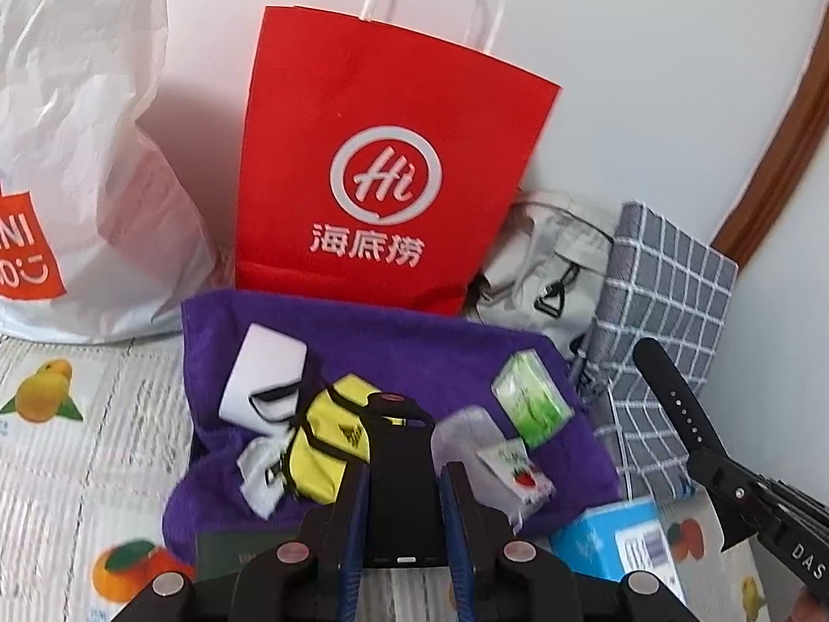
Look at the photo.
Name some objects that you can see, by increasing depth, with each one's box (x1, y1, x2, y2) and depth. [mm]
- yellow pouch: [283, 374, 379, 504]; 276 mm
- red paper bag: [235, 7, 559, 314]; 282 mm
- green tissue pack: [492, 350, 574, 449]; 356 mm
- gray plaid fabric box: [571, 203, 737, 502]; 362 mm
- purple cloth: [163, 290, 620, 563]; 396 mm

